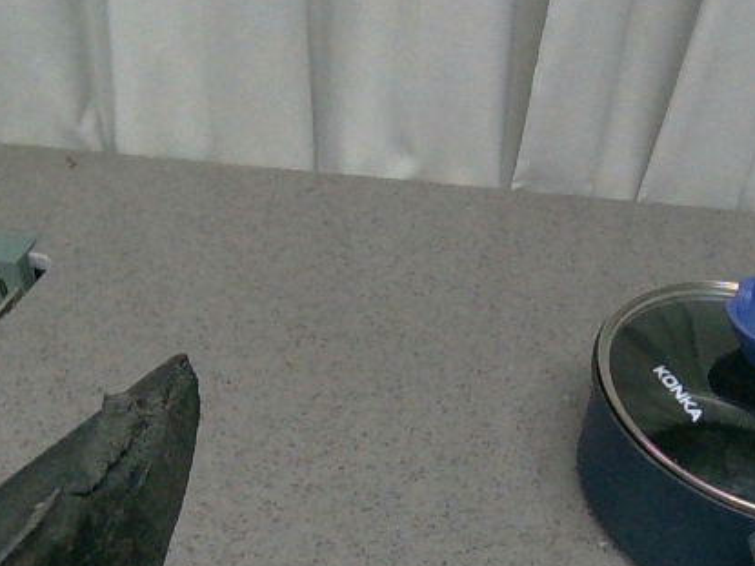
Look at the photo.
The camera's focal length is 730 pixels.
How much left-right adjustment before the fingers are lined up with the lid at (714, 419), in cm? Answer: 13.0 right
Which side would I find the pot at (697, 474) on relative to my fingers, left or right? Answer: right
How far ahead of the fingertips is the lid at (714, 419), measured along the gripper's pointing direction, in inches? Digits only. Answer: 7.4
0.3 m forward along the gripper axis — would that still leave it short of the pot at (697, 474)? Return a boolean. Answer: False
